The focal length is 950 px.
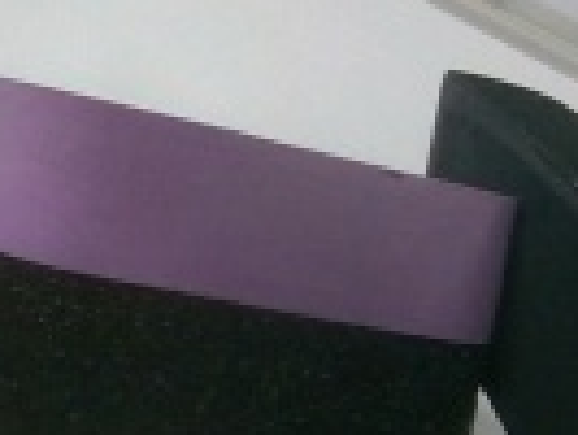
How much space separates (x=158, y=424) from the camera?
0.259ft

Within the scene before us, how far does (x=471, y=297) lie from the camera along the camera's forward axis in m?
0.08

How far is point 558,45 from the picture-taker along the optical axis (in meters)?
0.27

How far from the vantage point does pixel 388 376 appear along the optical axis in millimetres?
82

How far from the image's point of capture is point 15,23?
25.7 cm

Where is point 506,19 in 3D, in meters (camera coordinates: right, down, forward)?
(0.058, -0.054, 0.271)

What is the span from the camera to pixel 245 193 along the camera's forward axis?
0.08 metres

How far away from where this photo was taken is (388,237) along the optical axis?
79mm

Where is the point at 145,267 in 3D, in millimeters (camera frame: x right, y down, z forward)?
(-11, 4, 73)

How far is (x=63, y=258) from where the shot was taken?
0.230 ft

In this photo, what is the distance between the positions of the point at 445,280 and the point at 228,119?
16.8 cm

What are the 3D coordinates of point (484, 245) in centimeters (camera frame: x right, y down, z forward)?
(1.5, 0.2, 8.2)

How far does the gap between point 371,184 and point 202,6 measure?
19.8 cm

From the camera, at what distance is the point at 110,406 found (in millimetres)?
77
